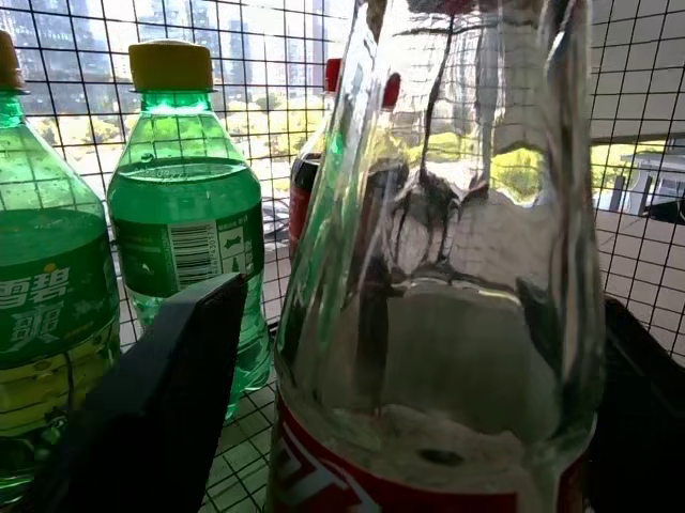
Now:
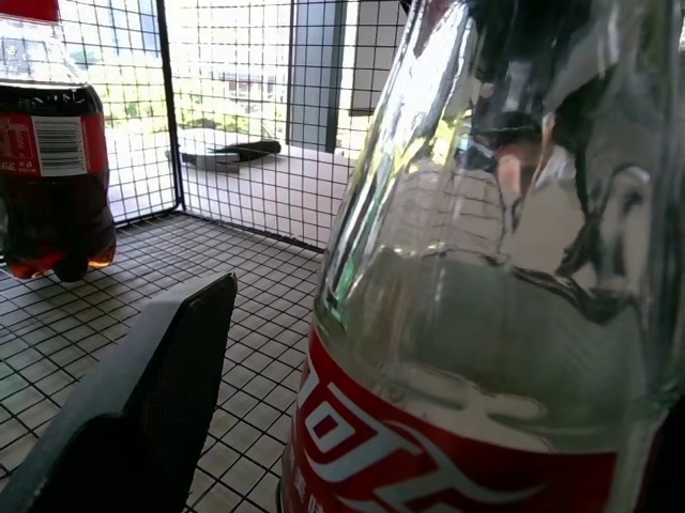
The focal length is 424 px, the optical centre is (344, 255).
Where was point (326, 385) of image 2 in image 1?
on the gripper
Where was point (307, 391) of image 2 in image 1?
on the gripper
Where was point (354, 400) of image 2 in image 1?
on the gripper
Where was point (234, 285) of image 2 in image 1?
on the gripper
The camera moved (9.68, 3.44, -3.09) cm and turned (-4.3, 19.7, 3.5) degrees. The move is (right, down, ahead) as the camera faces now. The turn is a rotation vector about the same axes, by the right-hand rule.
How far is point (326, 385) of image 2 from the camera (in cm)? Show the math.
Match in image 1: it moves with the camera, so can't triangulate
Depth by eye: about 6.8 cm
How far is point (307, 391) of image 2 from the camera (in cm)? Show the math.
Match in image 1: it moves with the camera, so can't triangulate
Depth by eye: about 7.1 cm
